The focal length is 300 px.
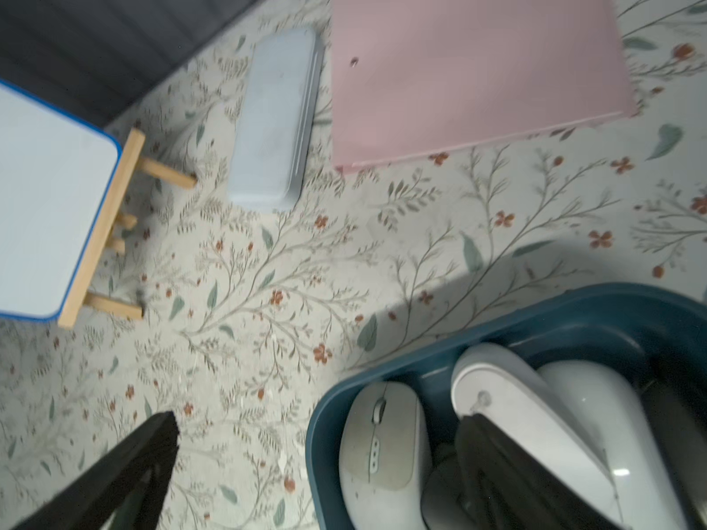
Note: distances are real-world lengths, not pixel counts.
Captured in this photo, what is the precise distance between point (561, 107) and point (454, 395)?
0.757ft

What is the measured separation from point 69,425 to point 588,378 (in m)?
0.610

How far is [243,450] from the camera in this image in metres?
0.300

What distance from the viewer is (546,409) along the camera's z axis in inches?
7.50

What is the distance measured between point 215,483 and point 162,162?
41.1cm

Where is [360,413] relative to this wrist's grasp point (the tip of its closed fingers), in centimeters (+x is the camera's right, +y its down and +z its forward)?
(1.5, 6.0, 14.2)

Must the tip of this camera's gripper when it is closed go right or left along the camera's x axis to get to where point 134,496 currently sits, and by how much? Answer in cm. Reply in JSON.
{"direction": "left", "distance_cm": 4.7}

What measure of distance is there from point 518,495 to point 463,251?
0.692ft

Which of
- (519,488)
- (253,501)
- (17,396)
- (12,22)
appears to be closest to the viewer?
(519,488)

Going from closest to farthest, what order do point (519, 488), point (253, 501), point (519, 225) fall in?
point (519, 488) < point (519, 225) < point (253, 501)

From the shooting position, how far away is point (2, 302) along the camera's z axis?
0.263 meters

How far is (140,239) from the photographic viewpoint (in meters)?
0.412

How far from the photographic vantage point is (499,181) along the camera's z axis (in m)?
0.269

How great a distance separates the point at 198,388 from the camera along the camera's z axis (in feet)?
1.087

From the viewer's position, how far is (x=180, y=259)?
0.377m

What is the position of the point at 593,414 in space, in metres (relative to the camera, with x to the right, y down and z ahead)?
(0.141, 0.083, 0.196)

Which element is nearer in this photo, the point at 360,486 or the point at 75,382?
the point at 360,486

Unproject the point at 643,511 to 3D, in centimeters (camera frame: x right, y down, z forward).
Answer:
(14.8, 11.9, 17.4)

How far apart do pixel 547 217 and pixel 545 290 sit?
55mm

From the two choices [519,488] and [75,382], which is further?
[75,382]

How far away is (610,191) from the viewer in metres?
0.244

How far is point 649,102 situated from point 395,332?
25.1cm

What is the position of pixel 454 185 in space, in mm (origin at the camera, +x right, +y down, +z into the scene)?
(90, -68, 281)

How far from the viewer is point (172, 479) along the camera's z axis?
1.052 ft

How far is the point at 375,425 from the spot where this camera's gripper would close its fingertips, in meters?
0.147

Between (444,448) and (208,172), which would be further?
(208,172)

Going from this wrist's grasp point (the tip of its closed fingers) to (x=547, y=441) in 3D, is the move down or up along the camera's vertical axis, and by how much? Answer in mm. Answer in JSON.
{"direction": "down", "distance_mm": 46}
